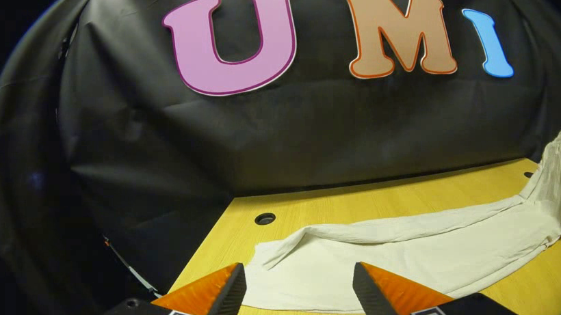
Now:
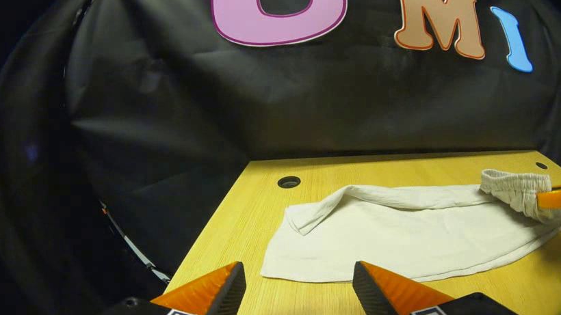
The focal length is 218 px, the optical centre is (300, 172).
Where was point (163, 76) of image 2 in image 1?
[143, 126]
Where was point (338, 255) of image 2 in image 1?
[300, 289]
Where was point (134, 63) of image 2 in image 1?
[116, 114]
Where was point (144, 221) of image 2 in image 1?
[143, 252]
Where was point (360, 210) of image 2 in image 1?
[320, 247]
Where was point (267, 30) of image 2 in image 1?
[226, 78]
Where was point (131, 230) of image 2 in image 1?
[132, 260]
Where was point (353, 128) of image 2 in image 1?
[322, 163]
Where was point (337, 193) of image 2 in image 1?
[297, 232]
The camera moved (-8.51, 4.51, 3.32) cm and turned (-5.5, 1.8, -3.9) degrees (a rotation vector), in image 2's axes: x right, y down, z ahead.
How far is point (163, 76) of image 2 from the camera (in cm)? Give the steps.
Match in image 1: (143, 126)
Lens distortion: too large to triangulate
Depth ~ 37.4 cm
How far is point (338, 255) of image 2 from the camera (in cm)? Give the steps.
Match in image 1: (300, 289)
Lens distortion: too large to triangulate
Depth ~ 28.4 cm
